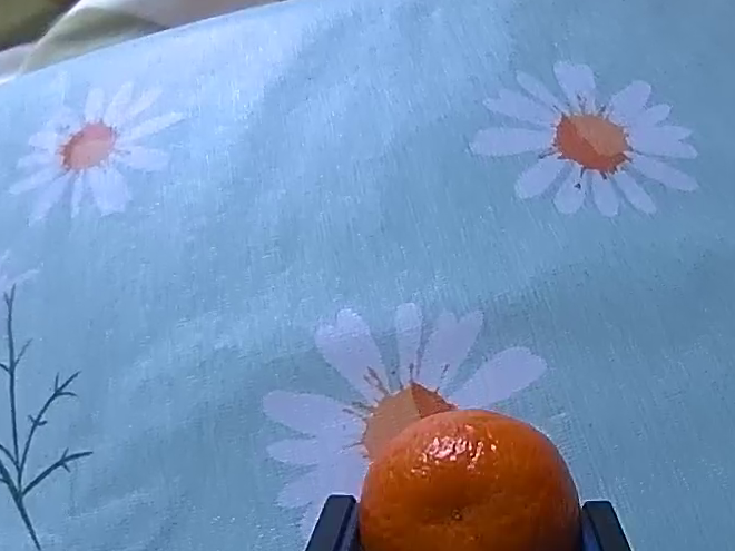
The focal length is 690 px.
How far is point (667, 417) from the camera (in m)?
0.149
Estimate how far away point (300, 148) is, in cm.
17.8
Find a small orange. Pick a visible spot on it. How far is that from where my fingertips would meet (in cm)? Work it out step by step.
Where the fingertips would meet: pixel (470, 522), depth ≈ 13.1 cm
Small orange: pixel (472, 508), depth ≈ 10.0 cm
Forward = object depth − fingertip depth = 10.0 − 13.1 = -3.1 cm
Right of the fingertips ≈ 0.0 cm
Down from the fingertips ≈ -1.0 cm
Distance = √(forward² + right² + down²) = √((-3.1)² + 0.0² + (-1.0)²) = 3.3 cm
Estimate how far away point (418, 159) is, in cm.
17.8
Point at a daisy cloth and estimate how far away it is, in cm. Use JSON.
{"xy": [64, 352], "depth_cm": 14.7}
